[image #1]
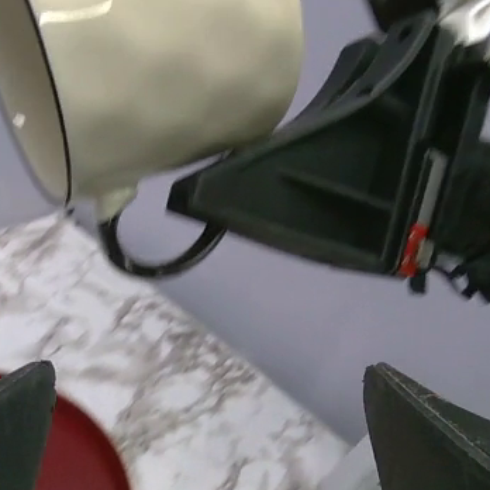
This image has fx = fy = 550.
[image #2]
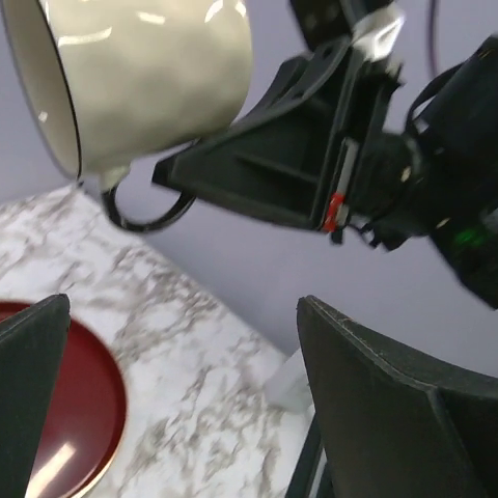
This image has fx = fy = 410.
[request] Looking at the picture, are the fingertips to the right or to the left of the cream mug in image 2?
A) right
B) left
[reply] A
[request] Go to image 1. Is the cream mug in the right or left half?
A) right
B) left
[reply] B
